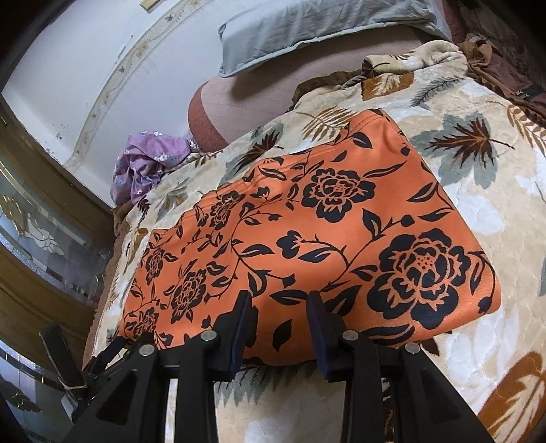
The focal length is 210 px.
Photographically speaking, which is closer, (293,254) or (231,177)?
(293,254)

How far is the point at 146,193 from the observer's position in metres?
0.601

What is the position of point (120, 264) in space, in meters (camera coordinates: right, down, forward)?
(-0.516, 0.083, 0.549)

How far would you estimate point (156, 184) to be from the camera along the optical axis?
59.3cm

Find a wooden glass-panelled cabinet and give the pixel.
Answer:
(41, 245)

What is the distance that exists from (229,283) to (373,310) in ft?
0.433

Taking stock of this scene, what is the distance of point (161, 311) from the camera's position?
0.808 feet

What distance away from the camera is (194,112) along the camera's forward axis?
509 millimetres

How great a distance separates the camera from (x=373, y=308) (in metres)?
0.115

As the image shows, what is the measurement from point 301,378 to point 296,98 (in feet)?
1.711

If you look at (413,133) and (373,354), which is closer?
(373,354)

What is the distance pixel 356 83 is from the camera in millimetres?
350

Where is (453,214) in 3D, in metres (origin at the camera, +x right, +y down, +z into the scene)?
(0.131, -0.019, 0.114)

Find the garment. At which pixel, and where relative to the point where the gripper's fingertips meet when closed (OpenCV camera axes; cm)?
(324, 239), offset (4.1, -3.7, 5.1)

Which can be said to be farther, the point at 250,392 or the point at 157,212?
the point at 157,212

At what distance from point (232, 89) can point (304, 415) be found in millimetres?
625

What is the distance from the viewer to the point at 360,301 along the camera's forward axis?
0.122m

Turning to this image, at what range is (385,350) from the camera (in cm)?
6.5

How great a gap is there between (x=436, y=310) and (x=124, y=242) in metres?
0.822
